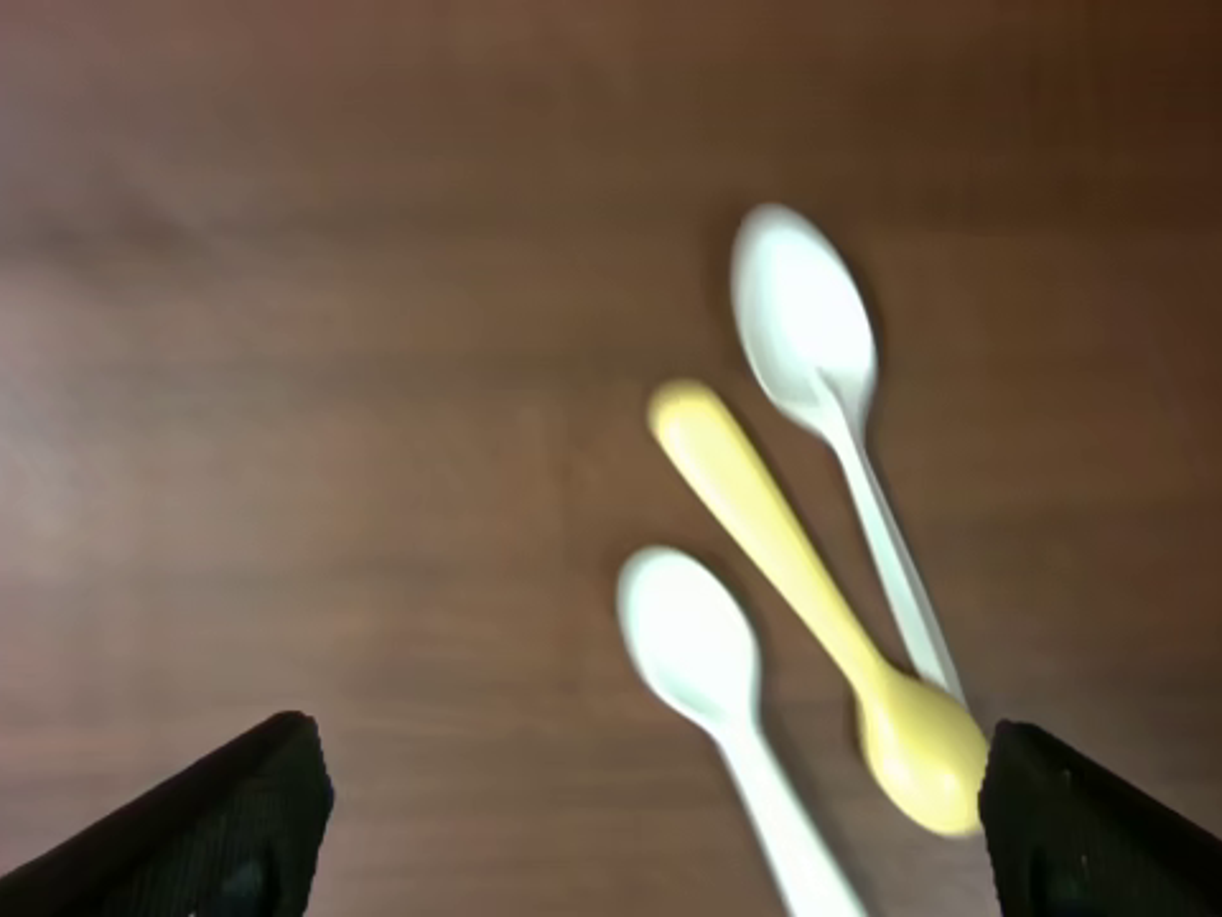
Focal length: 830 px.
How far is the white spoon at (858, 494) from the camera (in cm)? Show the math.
Actual size ≈ 14.8 cm
Edge pixels: (763, 206), (917, 670)
Apparent size = √((917 - 763)² + (670 - 206)²) = 489 px
Depth = focal length × actual size / apparent size = 830 × 14.8 / 489 = 25.1 cm
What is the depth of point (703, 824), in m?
0.247
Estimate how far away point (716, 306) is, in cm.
25.0
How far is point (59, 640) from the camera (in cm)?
23.9
